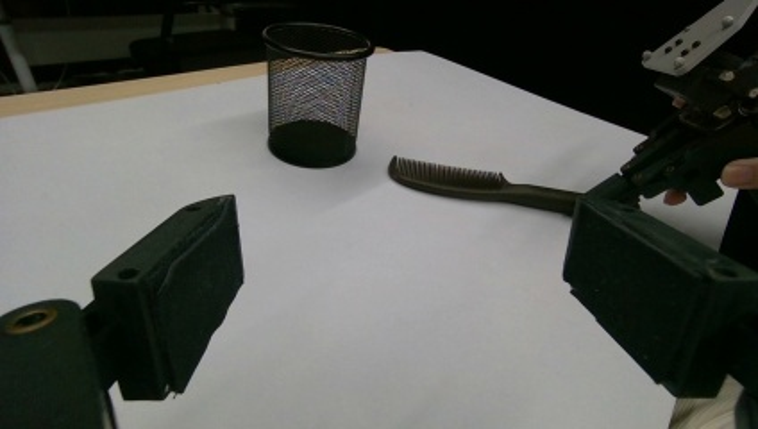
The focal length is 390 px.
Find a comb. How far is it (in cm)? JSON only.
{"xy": [456, 183], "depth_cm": 34.5}
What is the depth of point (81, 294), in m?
0.210
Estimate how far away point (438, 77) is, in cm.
60.0
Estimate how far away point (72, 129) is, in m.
0.336
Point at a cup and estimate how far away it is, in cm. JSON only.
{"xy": [301, 83], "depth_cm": 29.7}
